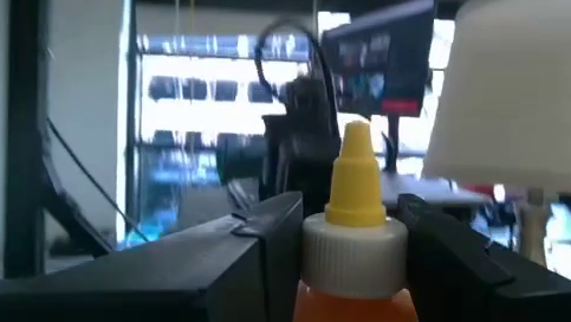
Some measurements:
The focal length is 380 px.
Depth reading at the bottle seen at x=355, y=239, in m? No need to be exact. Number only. 0.1
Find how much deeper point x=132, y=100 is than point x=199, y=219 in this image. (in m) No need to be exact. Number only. 2.4
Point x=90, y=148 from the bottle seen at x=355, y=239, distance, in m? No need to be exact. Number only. 3.5
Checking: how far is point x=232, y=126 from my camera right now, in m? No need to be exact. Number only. 3.2
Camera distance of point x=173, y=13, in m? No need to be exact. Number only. 3.2
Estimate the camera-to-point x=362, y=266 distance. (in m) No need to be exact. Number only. 0.1
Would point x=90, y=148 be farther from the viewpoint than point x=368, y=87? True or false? true
